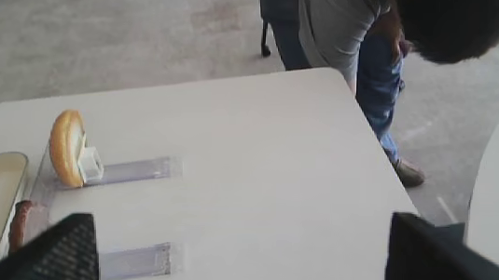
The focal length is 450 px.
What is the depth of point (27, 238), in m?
0.428
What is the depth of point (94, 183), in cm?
59.6
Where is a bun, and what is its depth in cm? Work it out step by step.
Position in the image: (67, 135)
Edges: (67, 110), (67, 185)
Span in the image = 185 - 110 = 75 px
Physical span ≈ 9.2 cm
Distance = focal length · physical span / span in the image = 450 · 9.2 / 75 = 55.2 cm
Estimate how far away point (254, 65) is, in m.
2.389
